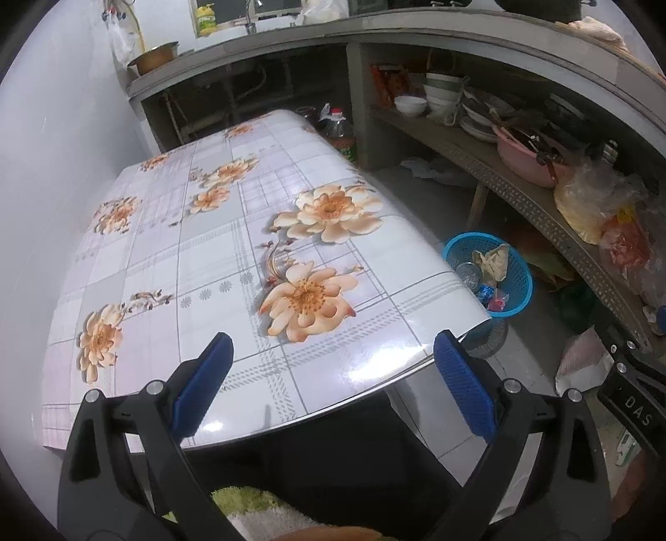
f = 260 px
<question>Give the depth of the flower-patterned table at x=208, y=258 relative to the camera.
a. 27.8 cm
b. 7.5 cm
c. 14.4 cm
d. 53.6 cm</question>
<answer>a. 27.8 cm</answer>
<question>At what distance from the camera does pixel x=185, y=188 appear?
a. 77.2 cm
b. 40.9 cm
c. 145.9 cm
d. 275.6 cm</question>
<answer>b. 40.9 cm</answer>
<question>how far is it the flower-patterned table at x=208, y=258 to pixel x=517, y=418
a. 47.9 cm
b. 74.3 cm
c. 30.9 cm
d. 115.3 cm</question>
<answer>c. 30.9 cm</answer>
